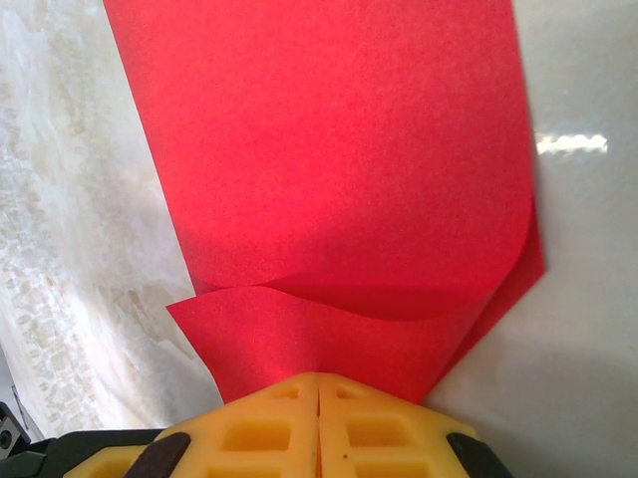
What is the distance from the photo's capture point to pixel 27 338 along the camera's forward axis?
358 millimetres

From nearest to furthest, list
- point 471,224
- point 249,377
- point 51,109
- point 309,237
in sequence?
point 471,224 < point 309,237 < point 249,377 < point 51,109

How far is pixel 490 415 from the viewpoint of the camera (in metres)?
0.066

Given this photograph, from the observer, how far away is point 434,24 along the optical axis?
0.056 metres

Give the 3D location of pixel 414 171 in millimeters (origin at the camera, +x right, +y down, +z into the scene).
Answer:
(16, -12, 66)

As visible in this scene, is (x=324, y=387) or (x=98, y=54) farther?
(x=98, y=54)

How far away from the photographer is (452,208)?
6.3 cm

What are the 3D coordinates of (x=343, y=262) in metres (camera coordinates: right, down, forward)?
(0.005, 0.004, 0.082)

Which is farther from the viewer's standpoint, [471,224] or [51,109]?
[51,109]

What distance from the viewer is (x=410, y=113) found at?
0.207 feet

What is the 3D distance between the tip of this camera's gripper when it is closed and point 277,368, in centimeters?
1.5

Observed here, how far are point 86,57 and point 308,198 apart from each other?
103mm

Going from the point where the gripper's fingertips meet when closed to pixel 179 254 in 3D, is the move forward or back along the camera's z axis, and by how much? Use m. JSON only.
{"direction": "forward", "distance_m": 0.029}

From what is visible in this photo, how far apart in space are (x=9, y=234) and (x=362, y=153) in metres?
0.322

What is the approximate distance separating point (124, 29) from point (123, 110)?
0.077ft

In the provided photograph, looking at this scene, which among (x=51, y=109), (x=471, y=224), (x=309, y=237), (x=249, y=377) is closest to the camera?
(x=471, y=224)

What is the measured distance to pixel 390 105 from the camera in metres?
0.065

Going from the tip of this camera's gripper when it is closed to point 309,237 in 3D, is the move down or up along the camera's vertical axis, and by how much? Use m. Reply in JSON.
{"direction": "up", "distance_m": 0.037}

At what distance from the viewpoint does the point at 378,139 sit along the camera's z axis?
2.70 inches

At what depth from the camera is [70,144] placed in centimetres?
16.0

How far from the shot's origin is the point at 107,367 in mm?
211

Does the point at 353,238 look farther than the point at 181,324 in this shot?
No

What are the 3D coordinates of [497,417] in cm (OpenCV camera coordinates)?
(3.0, 2.9, 6.6)

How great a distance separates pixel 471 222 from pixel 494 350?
21 millimetres

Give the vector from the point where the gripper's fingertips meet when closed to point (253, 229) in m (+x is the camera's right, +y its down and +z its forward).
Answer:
(-0.017, -0.039, 0.004)

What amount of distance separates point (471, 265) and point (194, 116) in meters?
0.076
